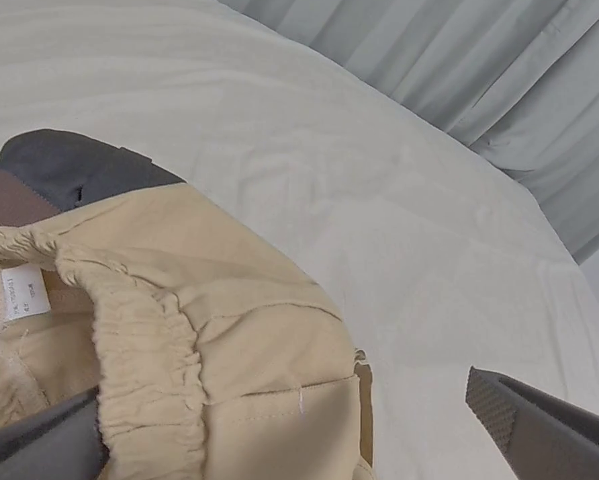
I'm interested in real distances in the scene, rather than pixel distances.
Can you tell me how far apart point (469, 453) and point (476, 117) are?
4.027 ft

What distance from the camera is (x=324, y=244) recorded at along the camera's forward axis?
40.5 centimetres

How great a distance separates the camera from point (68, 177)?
0.711ft

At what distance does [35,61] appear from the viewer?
12.42 inches

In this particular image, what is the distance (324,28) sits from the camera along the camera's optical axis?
3.250ft

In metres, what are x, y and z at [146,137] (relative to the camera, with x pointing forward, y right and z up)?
(0.353, -0.169, 0.110)

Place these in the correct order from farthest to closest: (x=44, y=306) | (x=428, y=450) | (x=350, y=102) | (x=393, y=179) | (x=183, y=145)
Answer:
(x=350, y=102)
(x=393, y=179)
(x=183, y=145)
(x=428, y=450)
(x=44, y=306)

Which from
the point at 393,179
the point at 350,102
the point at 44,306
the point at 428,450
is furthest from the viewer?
the point at 350,102

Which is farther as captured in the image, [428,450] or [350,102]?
[350,102]

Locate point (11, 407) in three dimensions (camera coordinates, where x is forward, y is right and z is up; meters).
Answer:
(0.107, -0.113, -0.069)

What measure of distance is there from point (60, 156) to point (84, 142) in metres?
0.029

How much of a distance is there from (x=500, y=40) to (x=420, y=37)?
320mm

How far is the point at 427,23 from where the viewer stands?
956mm

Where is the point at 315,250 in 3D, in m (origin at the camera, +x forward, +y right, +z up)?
(0.390, 0.018, -0.012)

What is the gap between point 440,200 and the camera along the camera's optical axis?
71.0 centimetres

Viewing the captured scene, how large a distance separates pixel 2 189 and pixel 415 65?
1.197 m

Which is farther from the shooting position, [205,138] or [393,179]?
[393,179]

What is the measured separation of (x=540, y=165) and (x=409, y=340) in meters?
1.411

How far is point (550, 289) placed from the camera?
763 mm

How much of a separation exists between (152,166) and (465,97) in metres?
1.254

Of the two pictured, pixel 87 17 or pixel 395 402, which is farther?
pixel 87 17

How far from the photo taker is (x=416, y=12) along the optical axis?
0.934m

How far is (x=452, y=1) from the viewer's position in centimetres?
88.9
